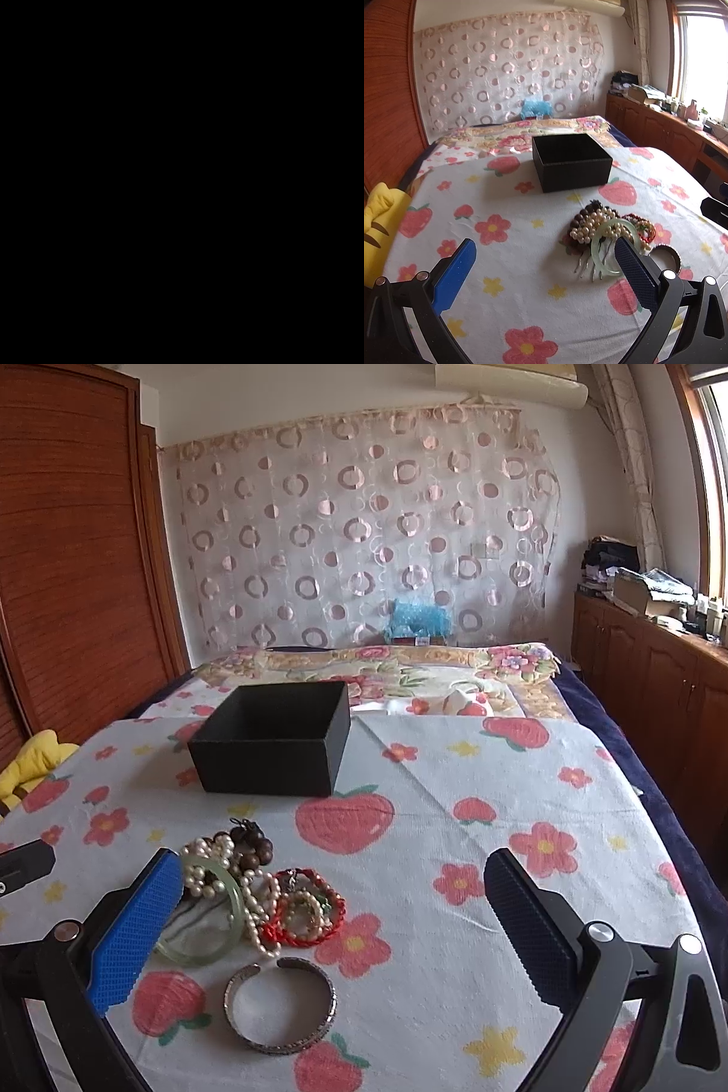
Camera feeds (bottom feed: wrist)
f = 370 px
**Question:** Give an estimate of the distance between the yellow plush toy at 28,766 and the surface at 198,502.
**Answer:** The distance is about 2.012 m.

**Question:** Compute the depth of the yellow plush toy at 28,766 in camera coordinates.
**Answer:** Its depth is about 0.480 m.

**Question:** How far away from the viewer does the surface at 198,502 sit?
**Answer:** Approximately 1.808 m.

